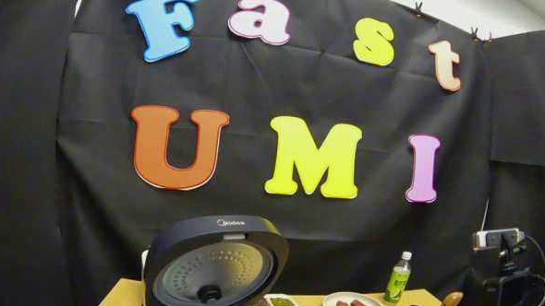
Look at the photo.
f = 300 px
the spot at 160,71 depth estimate - 0.865 metres.
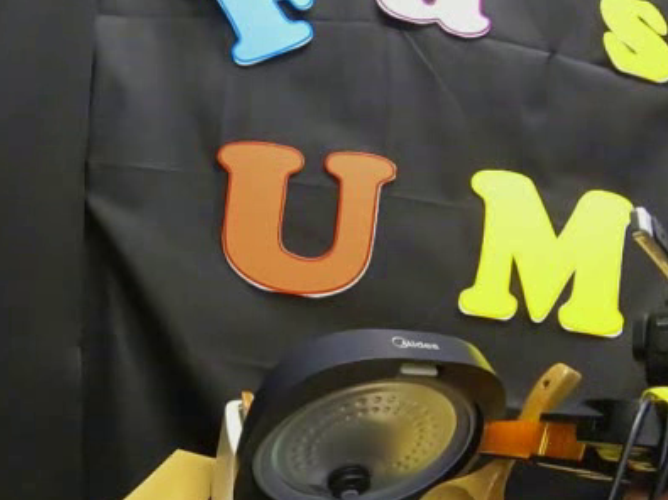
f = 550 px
the spot at 357,413 depth estimate - 0.395 metres.
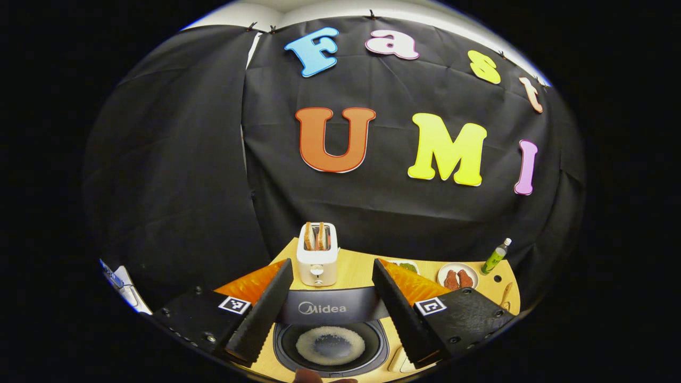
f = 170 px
the spot at 213,186 depth estimate - 0.543 metres.
